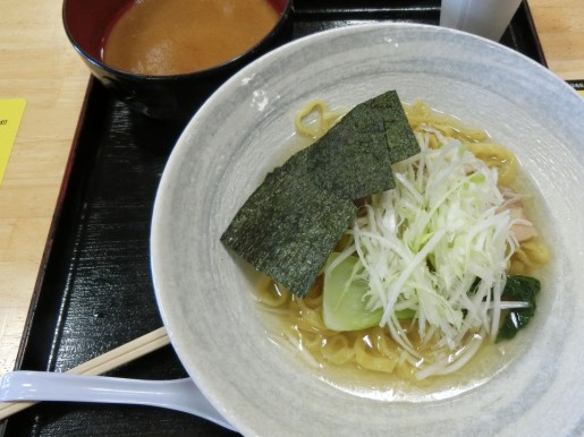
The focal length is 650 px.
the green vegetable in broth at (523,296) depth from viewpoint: 28.7 centimetres
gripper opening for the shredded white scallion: 7.8 centimetres
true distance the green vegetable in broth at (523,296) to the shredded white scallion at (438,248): 4.3 centimetres
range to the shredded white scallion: 28.9 centimetres
